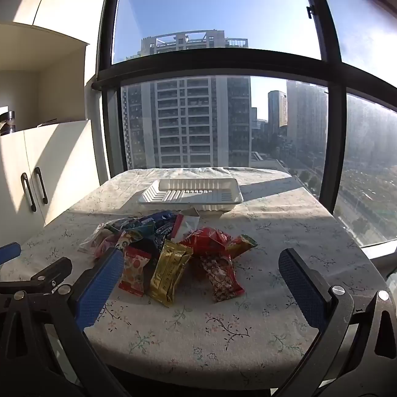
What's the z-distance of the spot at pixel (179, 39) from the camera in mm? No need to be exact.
About 683mm

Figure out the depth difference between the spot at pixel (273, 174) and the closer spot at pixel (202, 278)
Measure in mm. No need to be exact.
About 490mm

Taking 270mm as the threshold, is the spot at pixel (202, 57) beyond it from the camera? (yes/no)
Yes

